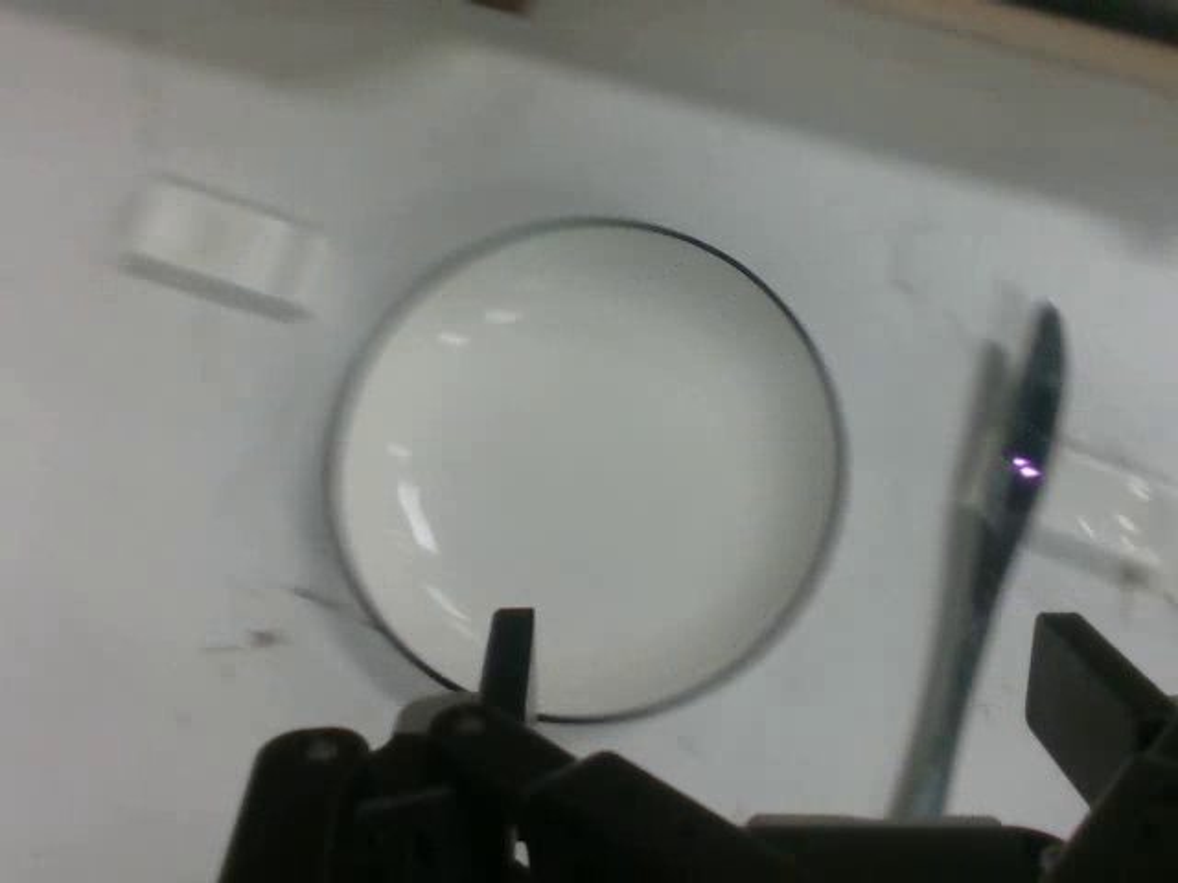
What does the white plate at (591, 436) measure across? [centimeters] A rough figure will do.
19 cm wide.
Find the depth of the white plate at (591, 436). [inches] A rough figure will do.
17 in.
